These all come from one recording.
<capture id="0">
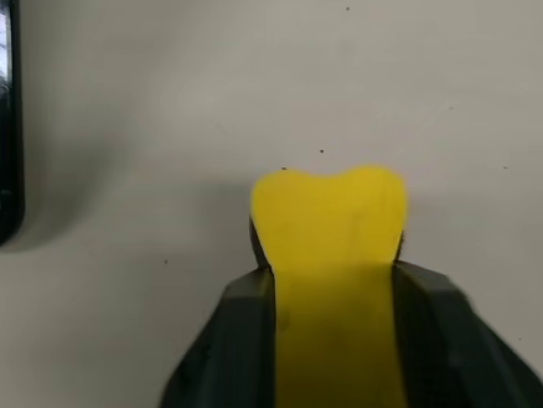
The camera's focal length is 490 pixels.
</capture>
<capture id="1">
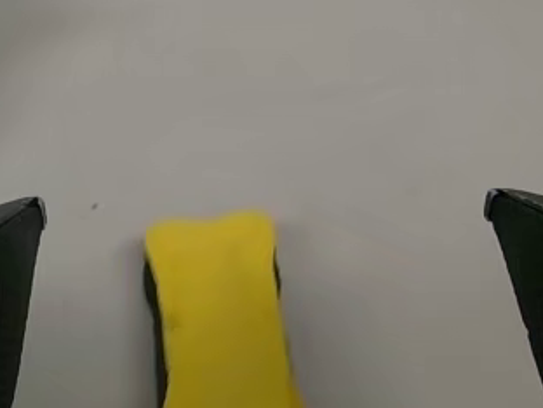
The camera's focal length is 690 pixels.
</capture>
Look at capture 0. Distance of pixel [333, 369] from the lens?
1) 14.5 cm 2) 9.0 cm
2
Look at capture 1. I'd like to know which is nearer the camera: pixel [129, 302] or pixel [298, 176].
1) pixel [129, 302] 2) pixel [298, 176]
1
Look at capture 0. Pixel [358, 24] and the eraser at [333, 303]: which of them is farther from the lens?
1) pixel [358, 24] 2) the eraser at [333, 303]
1
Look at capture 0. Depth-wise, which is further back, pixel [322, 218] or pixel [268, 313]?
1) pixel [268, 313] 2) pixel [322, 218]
2
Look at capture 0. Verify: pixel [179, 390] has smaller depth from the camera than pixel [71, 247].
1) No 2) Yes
2
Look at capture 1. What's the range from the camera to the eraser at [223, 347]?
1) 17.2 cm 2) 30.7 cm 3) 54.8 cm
1
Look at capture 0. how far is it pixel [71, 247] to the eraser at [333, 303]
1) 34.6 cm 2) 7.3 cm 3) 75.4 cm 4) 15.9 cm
2
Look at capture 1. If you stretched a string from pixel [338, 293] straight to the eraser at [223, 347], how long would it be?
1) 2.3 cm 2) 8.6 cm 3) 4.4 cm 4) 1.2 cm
3
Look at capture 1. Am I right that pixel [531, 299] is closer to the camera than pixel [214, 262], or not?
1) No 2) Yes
2
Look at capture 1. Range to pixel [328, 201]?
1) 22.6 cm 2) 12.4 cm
1
